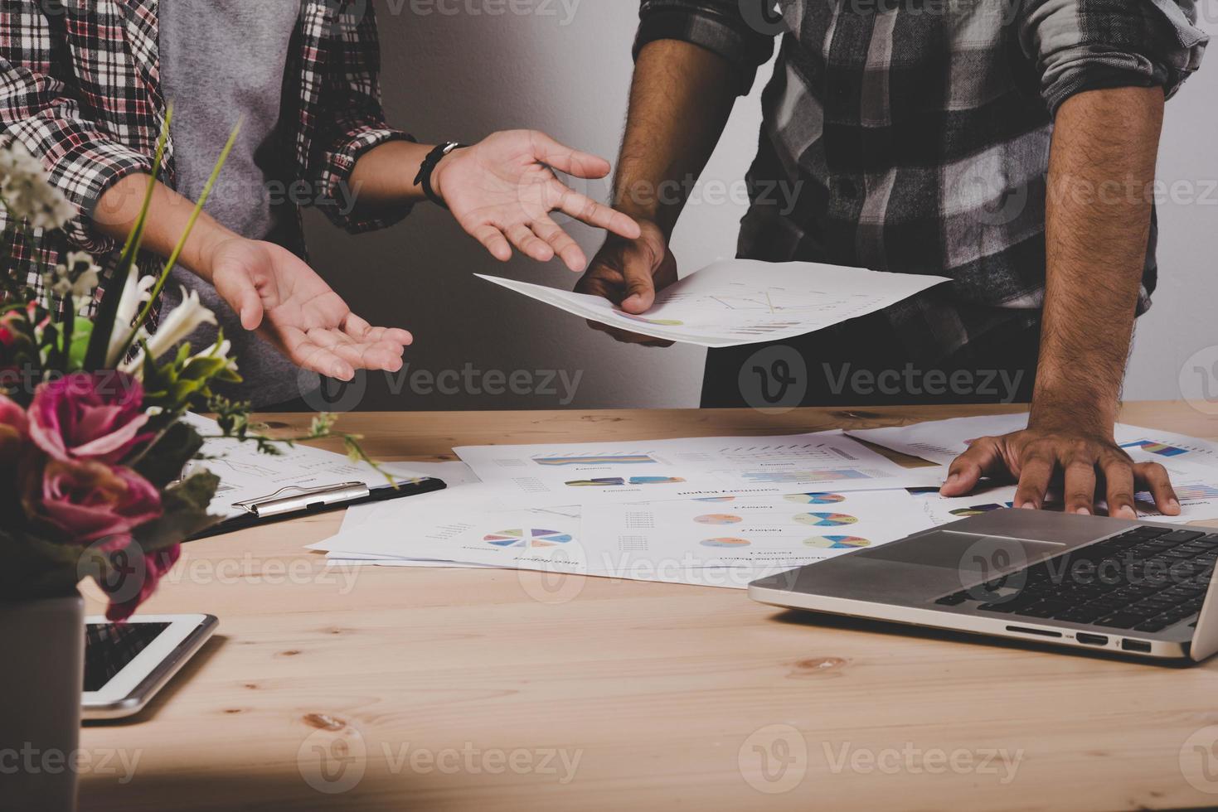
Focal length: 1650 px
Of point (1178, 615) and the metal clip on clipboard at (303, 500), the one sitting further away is the metal clip on clipboard at (303, 500).
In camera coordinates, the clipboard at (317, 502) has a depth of 100.6 centimeters.
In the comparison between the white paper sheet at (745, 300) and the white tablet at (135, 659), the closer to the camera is the white tablet.
